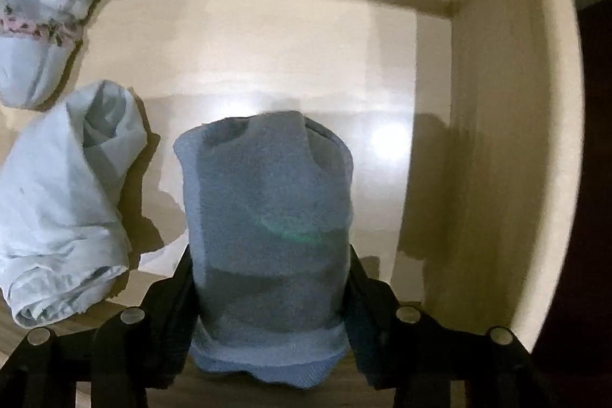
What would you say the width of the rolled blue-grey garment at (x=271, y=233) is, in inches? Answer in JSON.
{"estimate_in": 1.7}
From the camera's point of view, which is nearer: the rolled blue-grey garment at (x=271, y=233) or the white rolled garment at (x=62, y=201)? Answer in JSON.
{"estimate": "rolled blue-grey garment"}
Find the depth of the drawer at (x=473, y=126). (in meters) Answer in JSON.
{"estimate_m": 0.114}
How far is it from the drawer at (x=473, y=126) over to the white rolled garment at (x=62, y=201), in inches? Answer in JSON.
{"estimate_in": 6.5}
